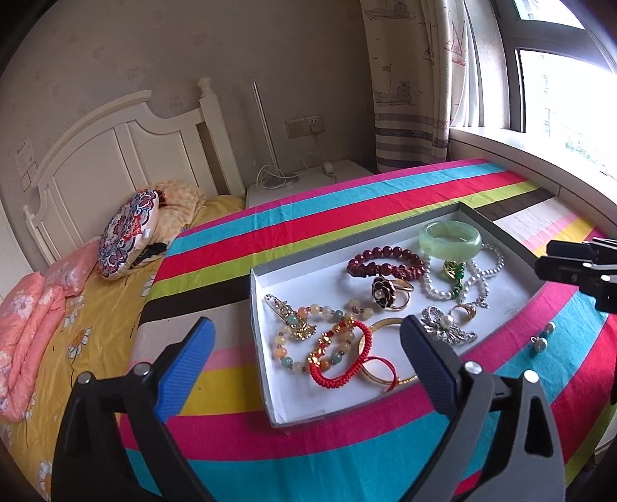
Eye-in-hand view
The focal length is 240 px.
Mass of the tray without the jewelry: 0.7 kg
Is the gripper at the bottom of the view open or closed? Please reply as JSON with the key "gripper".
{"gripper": "open"}

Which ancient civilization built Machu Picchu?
The Inca

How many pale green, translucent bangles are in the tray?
Just one.

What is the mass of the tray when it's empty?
The empty tray has a mass of 0.7 kg.

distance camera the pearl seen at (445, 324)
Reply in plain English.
The pearl seen at (445, 324) sits about 165 millimetres away.

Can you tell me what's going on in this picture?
A robot gripper is positioned in front of a tray of bracelets and other jewelry on a colorful striped cloth, with a bed and a window in the room behind.

